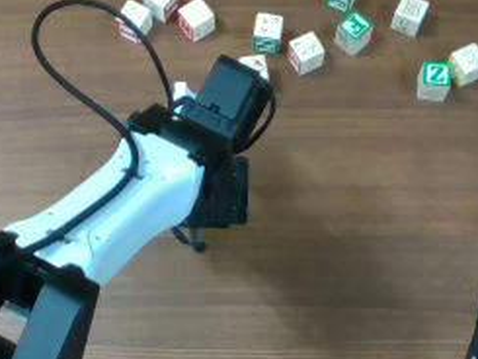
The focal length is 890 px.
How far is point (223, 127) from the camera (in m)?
0.728
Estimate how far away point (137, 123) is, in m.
0.660
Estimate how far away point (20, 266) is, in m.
0.526
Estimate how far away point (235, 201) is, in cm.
85.0
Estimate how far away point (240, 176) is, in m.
0.851
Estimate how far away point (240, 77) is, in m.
0.730
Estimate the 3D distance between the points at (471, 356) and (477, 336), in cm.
1.7
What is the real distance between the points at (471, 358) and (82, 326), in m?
0.370
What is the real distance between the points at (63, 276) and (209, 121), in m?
0.271
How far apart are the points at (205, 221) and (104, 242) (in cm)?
31.0
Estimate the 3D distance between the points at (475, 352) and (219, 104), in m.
0.294
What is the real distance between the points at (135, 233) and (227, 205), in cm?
27.1
